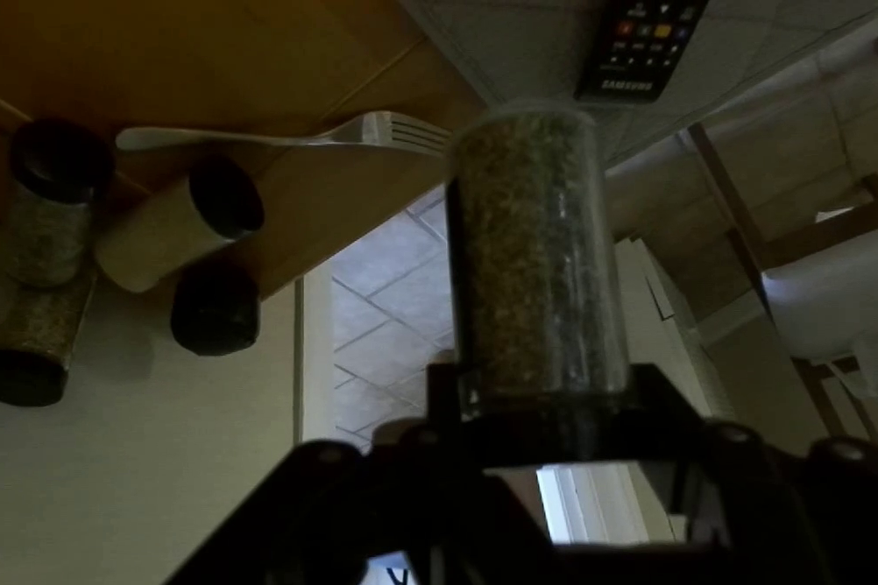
**Question:** If I drag the fork at pixel <392, 130> straight toward the spice bottle at pixel <540, 320>, which way does it move in the image, right or left?
**Answer:** right

**Question:** For an observer way out past the spice bottle at pixel <540, 320> and the fork at pixel <392, 130>, facing the camera, which would be the foreground object, the fork at pixel <392, 130> or the spice bottle at pixel <540, 320>?
**Answer:** the fork

**Question:** Seen from the camera, in which direction would pushing the fork at pixel <392, 130> sideways first bring it nearer to the spice bottle at pixel <540, 320>: left or right?
**Answer:** right

**Question:** If I tell someone to run a cable straight from the camera to one object, which needs less cable, the spice bottle at pixel <540, 320> or the fork at pixel <392, 130>?
**Answer:** the spice bottle

